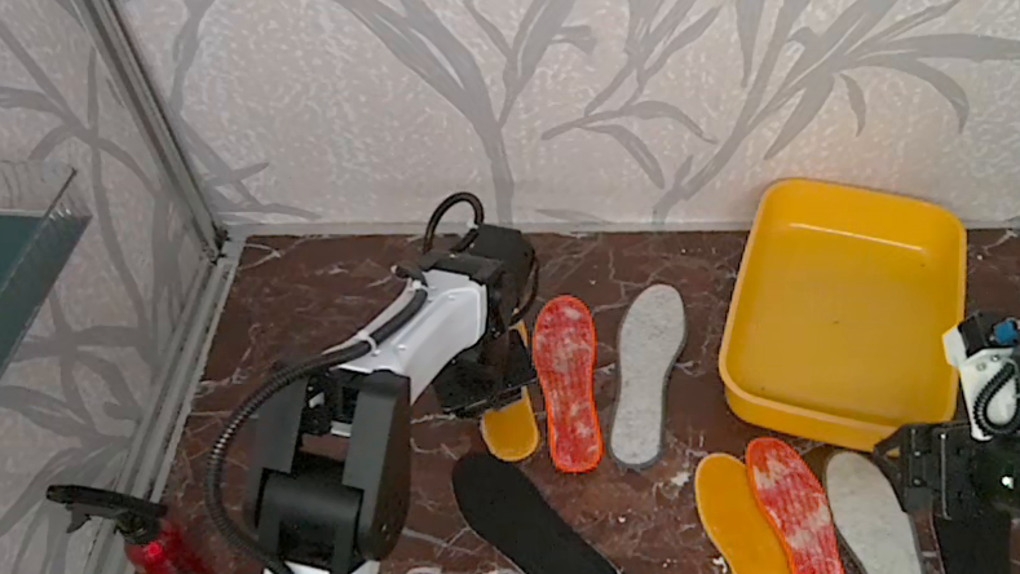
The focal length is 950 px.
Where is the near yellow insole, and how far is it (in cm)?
(725, 498), 98.4 cm
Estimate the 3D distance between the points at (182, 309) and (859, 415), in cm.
84.4
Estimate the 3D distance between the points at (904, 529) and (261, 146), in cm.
86.5
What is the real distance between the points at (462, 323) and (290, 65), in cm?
49.2
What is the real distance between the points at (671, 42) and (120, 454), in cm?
77.2
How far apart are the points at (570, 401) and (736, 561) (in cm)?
25.3
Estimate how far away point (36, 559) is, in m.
0.921
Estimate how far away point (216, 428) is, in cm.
104.4
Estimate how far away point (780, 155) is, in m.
1.189
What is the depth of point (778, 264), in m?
1.184
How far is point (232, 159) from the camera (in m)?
1.179
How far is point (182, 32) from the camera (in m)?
1.039
